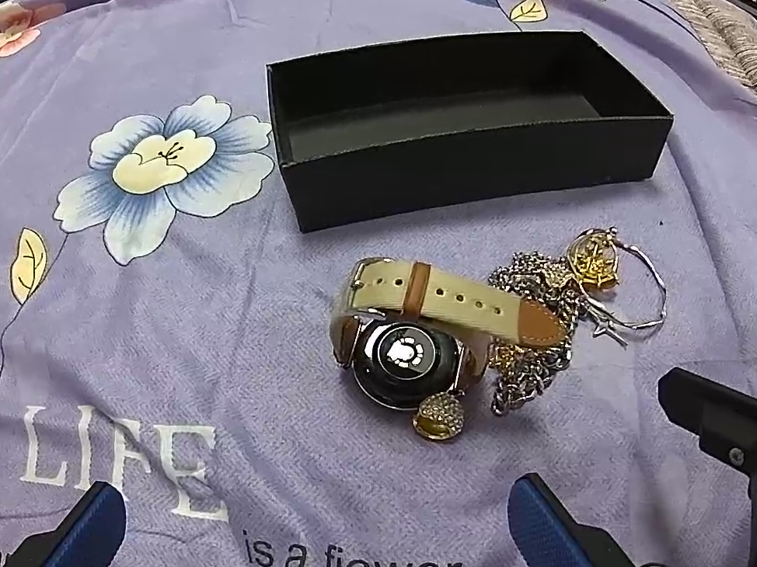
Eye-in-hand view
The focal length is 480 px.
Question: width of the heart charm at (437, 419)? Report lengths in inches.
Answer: approximately 0.7 inches

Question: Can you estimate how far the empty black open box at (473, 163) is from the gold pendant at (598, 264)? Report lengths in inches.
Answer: approximately 2.7 inches

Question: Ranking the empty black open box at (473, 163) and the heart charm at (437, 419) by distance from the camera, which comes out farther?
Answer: the empty black open box

